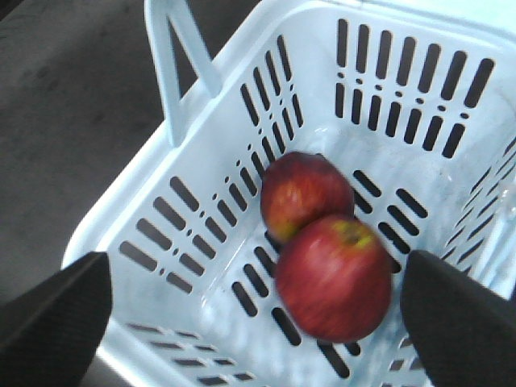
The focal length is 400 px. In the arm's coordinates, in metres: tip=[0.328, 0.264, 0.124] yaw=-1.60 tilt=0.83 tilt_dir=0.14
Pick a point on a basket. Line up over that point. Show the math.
Basket: pixel (393, 89)
Spot straight below the gripper: (300, 340)
Offset right in the image ≈ 0.081 m
Offset up in the image ≈ 0.175 m
Image right, in the arm's axes = (cos(yaw), sin(yaw)) = (cos(-1.60), sin(-1.60)) = (-0.029, -1.000)
Image up, in the arm's axes = (-sin(yaw), cos(yaw)) = (1.000, -0.029)
Move = offset right · image right + offset up · image up = 0.081 · (-0.029, -1.000) + 0.175 · (1.000, -0.029) = (0.173, -0.086) m
Target = tip + move = (0.328, 0.264) + (0.173, -0.086) = (0.501, 0.178) m
Distance to move = √(0.173² + (-0.086)²) = 0.193 m
Lined up to begin with (within 0.02 m)? 0.193 ≥ 0.02, so no
